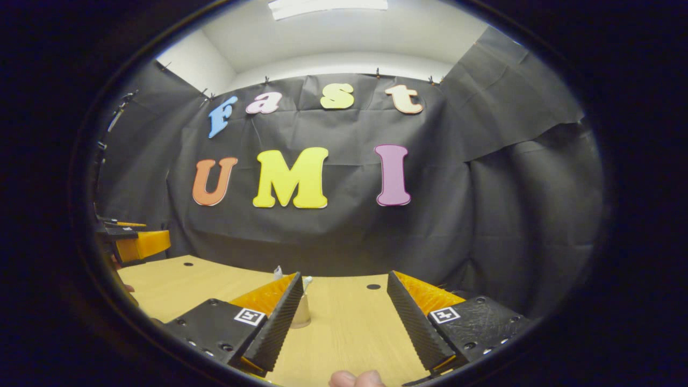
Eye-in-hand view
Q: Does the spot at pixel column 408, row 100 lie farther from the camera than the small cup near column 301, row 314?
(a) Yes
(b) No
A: (a) Yes
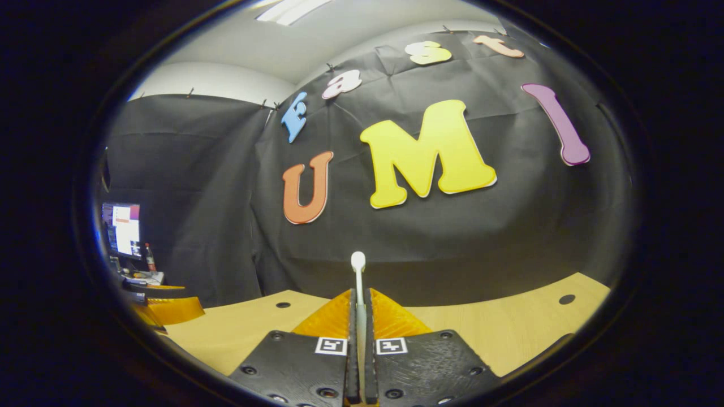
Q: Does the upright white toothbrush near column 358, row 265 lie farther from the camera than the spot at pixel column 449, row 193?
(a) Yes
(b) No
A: (b) No
